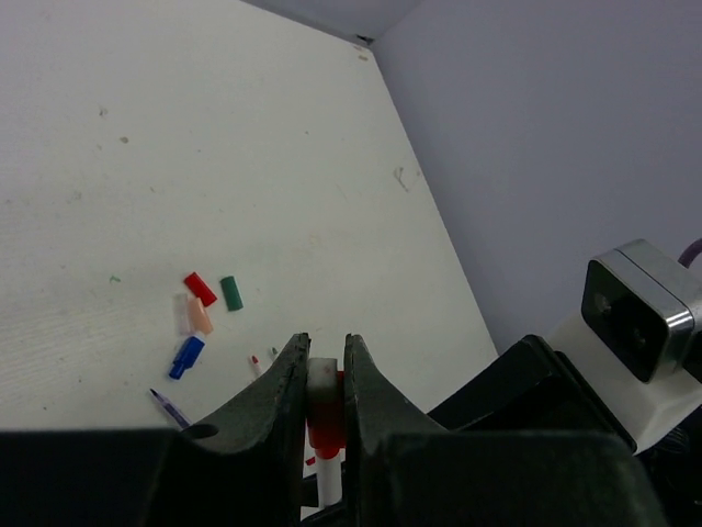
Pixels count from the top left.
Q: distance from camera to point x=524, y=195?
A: That's 741 mm.
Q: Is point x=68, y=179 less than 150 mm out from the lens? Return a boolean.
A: false
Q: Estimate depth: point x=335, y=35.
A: 744 mm from the camera.
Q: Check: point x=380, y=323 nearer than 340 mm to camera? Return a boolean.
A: false
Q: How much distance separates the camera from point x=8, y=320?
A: I'd say 263 mm.
